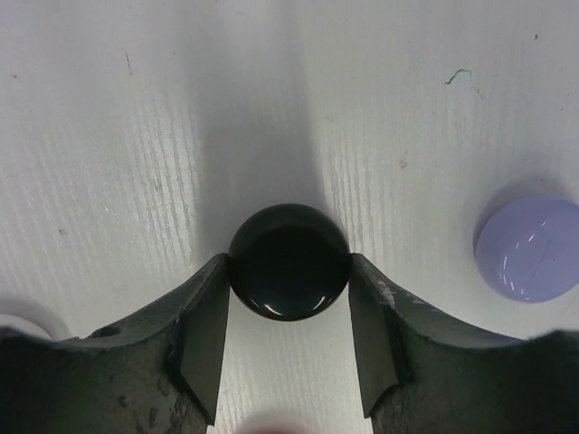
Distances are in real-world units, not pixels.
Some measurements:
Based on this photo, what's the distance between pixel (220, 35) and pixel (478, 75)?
10 cm
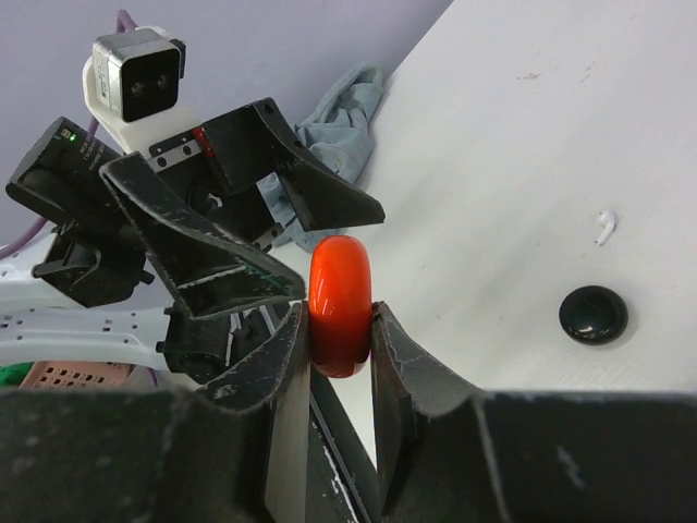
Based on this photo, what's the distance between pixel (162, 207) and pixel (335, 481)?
34 cm
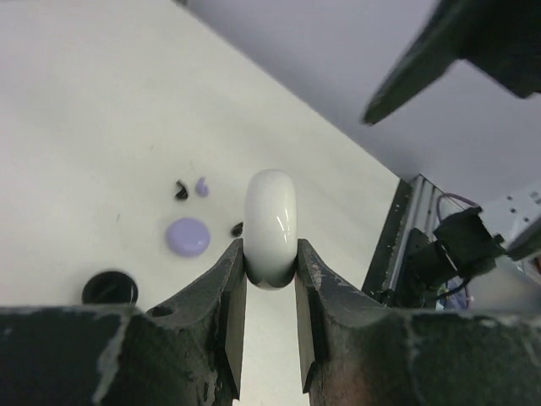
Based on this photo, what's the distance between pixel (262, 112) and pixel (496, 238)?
44 cm
